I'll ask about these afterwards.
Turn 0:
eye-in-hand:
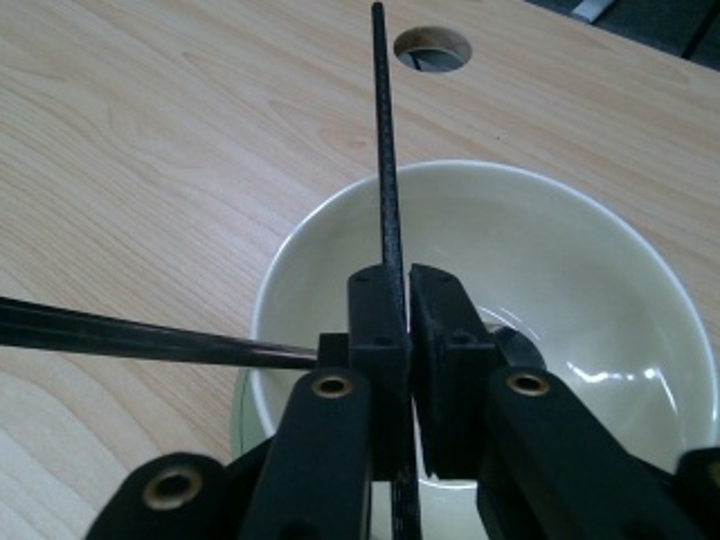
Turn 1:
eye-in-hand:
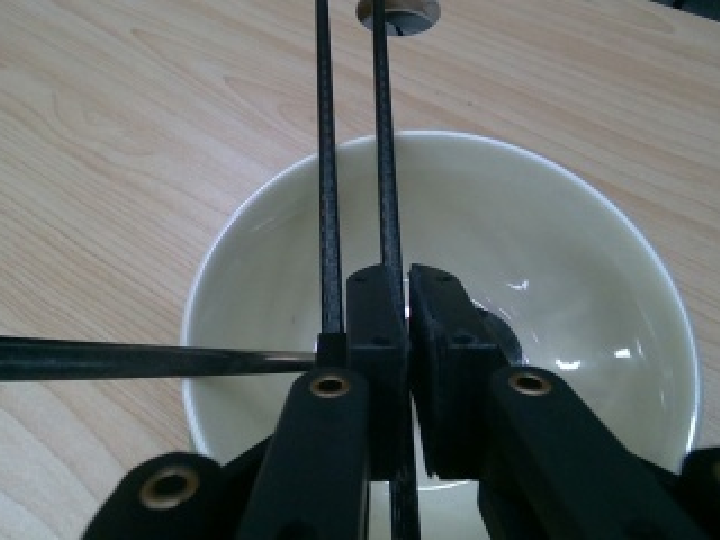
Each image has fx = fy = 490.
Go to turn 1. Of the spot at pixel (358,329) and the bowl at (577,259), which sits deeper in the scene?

The bowl at (577,259)

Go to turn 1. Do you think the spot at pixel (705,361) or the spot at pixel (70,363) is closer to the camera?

The spot at pixel (70,363)

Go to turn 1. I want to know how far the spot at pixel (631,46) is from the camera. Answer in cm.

26.9 cm

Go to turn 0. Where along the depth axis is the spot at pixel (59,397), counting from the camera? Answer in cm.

19.1 cm

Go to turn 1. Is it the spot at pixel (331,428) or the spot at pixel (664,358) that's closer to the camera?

The spot at pixel (331,428)

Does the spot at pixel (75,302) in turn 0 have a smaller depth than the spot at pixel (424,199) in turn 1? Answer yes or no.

No

